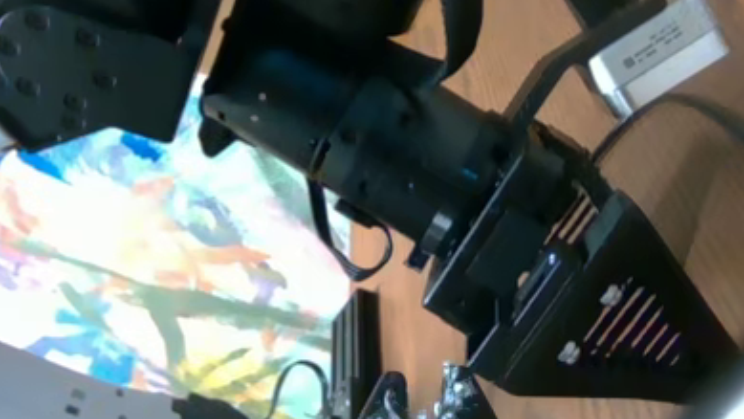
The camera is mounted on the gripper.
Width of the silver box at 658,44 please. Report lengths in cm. 2.3 centimetres
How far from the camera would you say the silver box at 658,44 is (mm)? 198 millimetres
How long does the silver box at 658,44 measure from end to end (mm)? 42 millimetres
